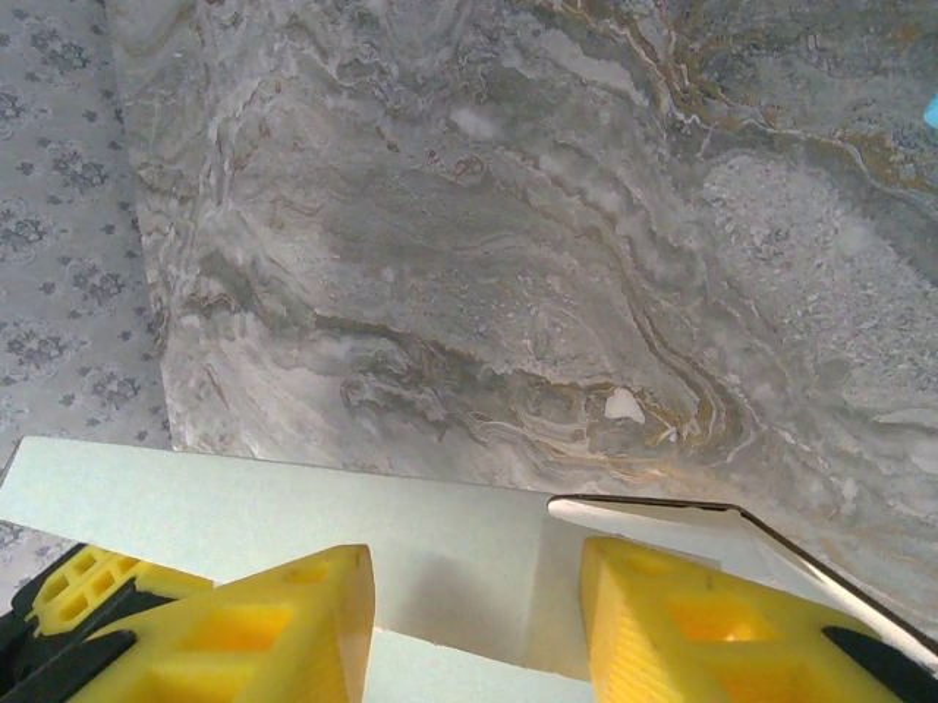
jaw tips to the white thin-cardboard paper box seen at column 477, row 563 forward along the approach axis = 0.006 m.
